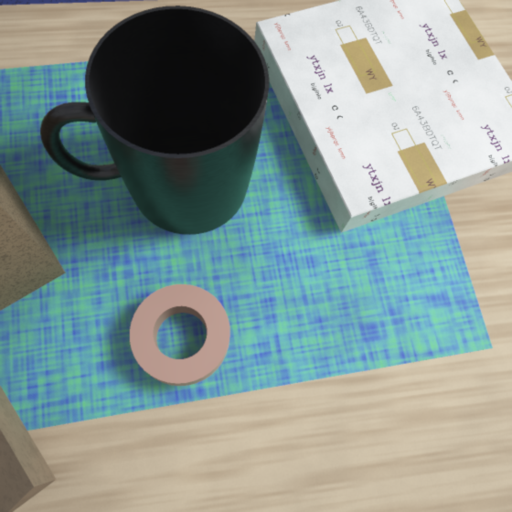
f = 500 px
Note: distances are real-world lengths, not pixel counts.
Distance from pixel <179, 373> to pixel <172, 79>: 17.9 cm
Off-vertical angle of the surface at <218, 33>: 0°
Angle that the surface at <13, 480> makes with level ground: 45°
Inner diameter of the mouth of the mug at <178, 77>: 8.6 cm
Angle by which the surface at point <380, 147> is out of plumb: 90°
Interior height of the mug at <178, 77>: 10.8 cm
